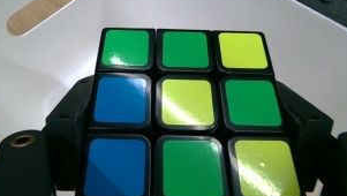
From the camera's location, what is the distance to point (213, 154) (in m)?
0.073

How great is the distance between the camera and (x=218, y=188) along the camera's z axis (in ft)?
0.224

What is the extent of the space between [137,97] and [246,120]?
0.114 feet

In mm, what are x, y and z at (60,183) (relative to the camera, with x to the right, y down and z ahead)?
(-35, 26, 75)

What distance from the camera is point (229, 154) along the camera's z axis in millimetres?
73

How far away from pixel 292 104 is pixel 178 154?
40 mm

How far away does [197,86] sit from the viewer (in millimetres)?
84

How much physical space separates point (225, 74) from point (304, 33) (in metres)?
0.121

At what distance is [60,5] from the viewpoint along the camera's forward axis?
1.153 feet

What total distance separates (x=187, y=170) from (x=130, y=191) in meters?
0.016

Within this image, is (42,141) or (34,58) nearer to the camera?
(42,141)

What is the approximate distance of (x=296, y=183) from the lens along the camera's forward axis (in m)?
0.071

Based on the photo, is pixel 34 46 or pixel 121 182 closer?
pixel 121 182

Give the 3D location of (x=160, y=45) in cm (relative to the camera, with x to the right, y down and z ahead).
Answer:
(-0.5, -1.9, 9.2)

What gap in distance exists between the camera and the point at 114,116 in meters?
0.077

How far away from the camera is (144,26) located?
0.943 ft

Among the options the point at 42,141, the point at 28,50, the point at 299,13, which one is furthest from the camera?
the point at 28,50
